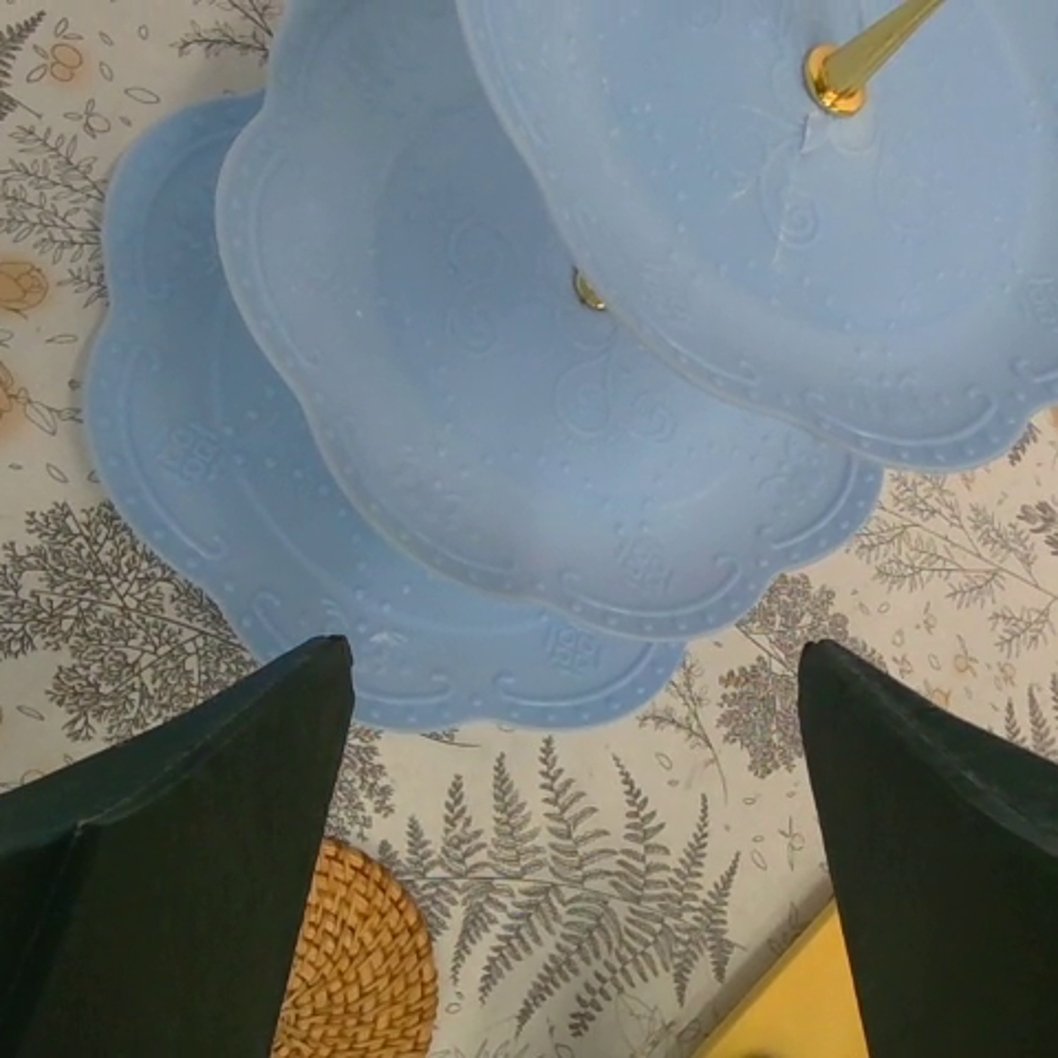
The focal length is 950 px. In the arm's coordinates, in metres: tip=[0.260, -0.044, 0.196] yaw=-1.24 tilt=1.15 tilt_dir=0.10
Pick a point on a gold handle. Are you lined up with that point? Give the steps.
Gold handle: pixel (843, 67)
Spot straight below the gripper: (323, 706)
Error right in the image ≈ 0.046 m
Error up in the image ≈ 0.111 m
Image right, in the arm's axes = (cos(yaw), sin(yaw)) = (cos(-1.24), sin(-1.24)) = (0.325, -0.946)
Image up, in the arm's axes = (-sin(yaw), cos(yaw)) = (0.946, 0.325)
Move = error right × image right + error up × image up = 0.046 × (0.325, -0.946) + 0.111 × (0.946, 0.325) = (0.120, -0.007) m
New position = tip + move = (0.260, -0.044) + (0.120, -0.007) = (0.380, -0.051) m
Length of the move = √(0.120² + (-0.007)²) = 0.120 m
Lined up (within 0.02 m)? 0.120 ≥ 0.02, so no
